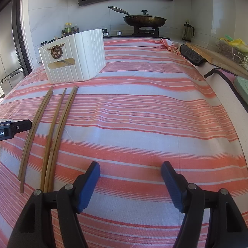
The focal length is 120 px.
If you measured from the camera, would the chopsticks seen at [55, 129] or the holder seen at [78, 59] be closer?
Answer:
chopsticks
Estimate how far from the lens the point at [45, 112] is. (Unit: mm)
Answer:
197
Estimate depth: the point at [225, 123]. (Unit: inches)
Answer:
5.4
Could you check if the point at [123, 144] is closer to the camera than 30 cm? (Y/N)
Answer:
Y
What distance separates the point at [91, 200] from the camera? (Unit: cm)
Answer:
9.5
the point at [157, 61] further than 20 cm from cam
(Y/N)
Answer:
Y
